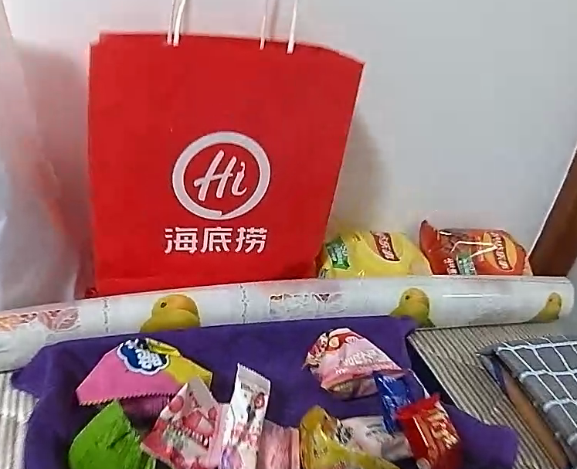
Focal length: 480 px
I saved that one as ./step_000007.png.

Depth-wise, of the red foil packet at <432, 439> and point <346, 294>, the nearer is the red foil packet at <432, 439>.
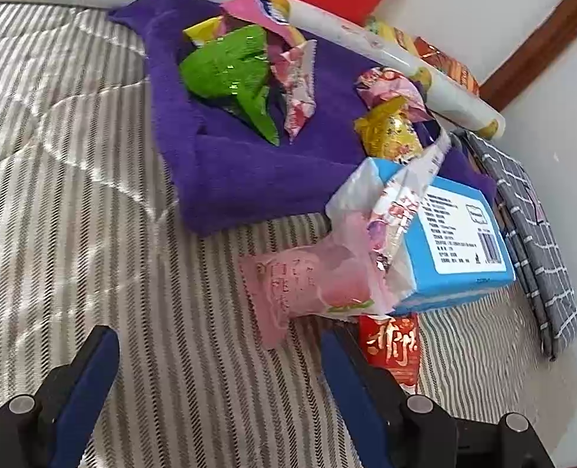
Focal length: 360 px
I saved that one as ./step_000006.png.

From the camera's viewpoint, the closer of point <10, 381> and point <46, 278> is point <10, 381>.
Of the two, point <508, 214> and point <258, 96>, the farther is point <508, 214>.
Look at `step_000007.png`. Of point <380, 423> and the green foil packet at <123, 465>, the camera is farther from point <380, 423>.
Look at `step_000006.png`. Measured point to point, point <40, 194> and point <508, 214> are 50.8cm apart.
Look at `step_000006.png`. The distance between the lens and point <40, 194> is 15.5cm.
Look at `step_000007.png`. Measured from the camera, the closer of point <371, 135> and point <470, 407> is point <470, 407>.
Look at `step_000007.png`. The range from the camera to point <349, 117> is 42.0cm.
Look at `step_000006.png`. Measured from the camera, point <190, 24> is 27.9cm away.
